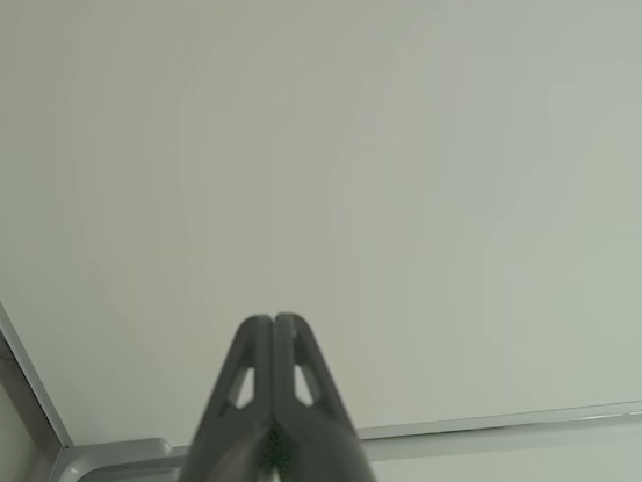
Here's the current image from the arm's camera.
> At what distance from the camera does pixel x=406, y=131 appear (cm)?
~69.6 cm
> At what distance from the camera does pixel x=236, y=21 appear (cm)?
~63.2 cm
> At what distance from the camera does pixel x=390, y=267 appear (cm)?
~78.0 cm
